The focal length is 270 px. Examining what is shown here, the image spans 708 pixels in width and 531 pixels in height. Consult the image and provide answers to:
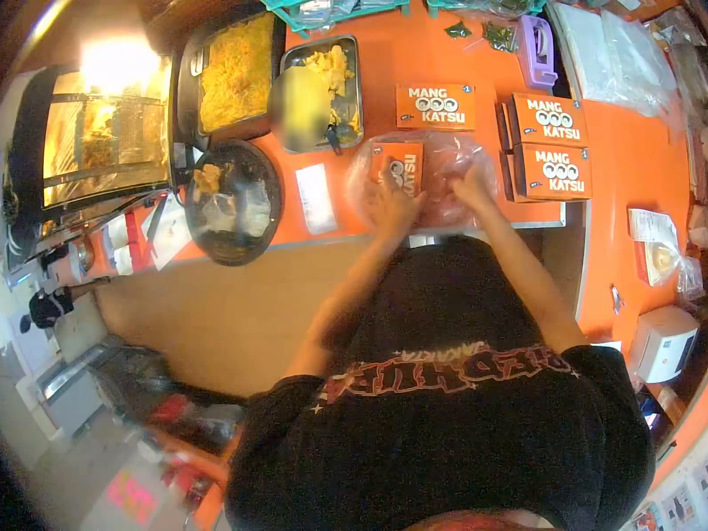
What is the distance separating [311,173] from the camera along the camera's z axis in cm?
65.9

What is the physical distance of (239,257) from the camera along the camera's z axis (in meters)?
0.724

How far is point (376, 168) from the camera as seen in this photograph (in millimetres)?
554

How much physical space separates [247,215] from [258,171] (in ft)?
0.383

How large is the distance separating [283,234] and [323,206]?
0.328m

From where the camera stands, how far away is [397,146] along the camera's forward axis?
0.538 m

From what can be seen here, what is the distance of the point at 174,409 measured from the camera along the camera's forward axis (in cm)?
173.3

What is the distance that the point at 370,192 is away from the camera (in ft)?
1.823

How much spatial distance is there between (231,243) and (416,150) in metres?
0.538

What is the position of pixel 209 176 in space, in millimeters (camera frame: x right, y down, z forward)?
(-416, -253, 672)

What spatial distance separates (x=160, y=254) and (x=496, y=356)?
43.99 inches

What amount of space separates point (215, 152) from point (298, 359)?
0.632 meters

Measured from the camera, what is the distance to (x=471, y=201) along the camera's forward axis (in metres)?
0.485

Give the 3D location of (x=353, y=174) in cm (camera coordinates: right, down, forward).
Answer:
(-0.3, -19.9, 57.5)

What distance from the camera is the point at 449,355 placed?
0.256 metres

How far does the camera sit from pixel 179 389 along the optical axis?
65.43 inches

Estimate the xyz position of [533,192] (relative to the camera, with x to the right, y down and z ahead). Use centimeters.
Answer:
(35.1, -15.0, 44.0)
